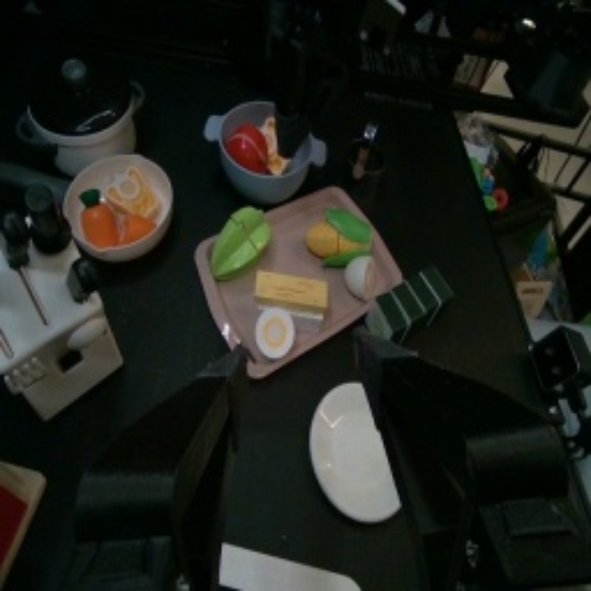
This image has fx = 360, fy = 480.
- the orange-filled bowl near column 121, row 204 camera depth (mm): 410
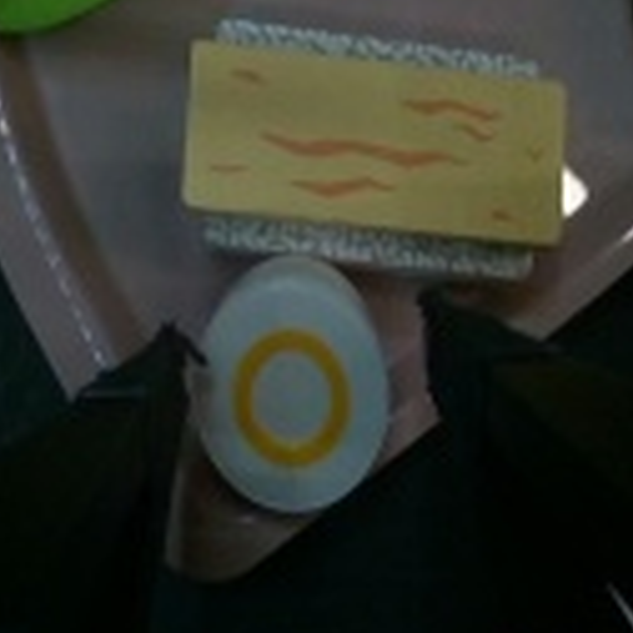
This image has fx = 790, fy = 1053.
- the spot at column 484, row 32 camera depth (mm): 203
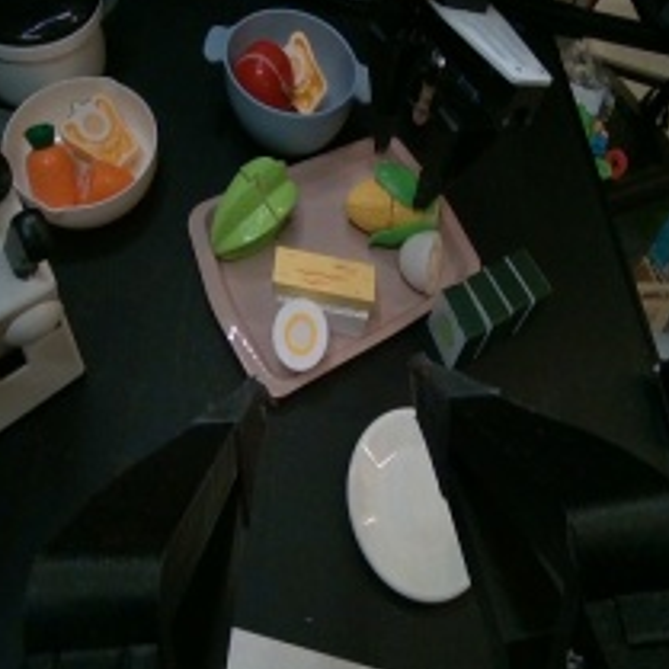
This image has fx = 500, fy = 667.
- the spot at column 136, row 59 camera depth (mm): 485
